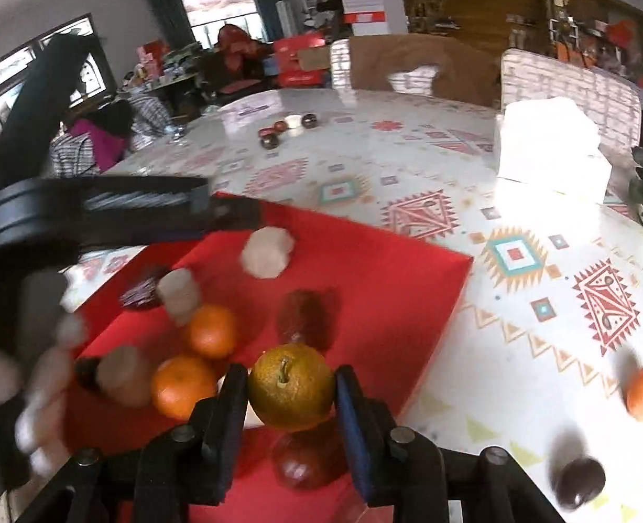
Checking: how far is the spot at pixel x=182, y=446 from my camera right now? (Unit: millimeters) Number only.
63
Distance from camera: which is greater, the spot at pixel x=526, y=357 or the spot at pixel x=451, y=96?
spot at pixel x=451, y=96
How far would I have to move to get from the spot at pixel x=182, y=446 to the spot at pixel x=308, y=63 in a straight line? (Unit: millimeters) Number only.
2875
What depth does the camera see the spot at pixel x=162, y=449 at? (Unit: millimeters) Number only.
60
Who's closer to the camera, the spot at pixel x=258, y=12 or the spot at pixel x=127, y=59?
spot at pixel x=127, y=59
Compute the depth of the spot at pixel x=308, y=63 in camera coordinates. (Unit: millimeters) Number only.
2363
